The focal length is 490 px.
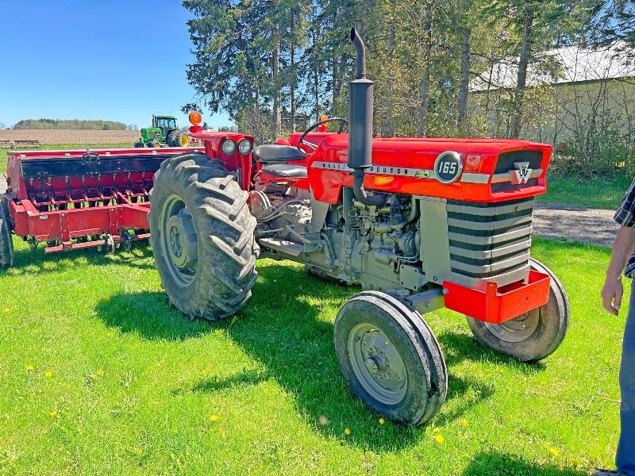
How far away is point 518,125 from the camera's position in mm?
14320

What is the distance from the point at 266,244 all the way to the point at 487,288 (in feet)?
7.78

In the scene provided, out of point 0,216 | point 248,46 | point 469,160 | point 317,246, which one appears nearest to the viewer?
point 469,160

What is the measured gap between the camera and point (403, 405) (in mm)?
2781

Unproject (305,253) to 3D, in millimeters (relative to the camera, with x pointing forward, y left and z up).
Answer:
(4234, 107, -134)

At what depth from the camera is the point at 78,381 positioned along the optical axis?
3.30 m

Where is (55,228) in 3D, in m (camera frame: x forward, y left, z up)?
(5.55, 2.98, 0.10)

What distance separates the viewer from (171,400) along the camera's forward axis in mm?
3092

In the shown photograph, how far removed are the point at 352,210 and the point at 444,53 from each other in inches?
573

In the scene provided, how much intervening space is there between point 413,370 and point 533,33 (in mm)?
13829

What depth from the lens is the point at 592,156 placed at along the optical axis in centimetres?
1395

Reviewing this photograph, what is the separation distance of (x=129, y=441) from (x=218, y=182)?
6.97 ft

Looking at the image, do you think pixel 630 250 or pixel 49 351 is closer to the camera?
pixel 630 250

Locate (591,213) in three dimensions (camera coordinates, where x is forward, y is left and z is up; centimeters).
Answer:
(1003, -563, 50)

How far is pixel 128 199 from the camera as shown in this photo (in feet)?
21.5

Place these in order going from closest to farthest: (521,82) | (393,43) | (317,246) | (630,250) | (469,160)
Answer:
(630,250), (469,160), (317,246), (521,82), (393,43)

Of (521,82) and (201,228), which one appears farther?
(521,82)

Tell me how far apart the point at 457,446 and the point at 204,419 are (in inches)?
57.5

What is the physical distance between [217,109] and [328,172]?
27290mm

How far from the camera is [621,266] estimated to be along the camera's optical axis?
7.36 feet

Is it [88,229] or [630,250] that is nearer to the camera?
[630,250]

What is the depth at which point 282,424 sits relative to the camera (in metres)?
2.86

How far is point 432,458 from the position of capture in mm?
2572
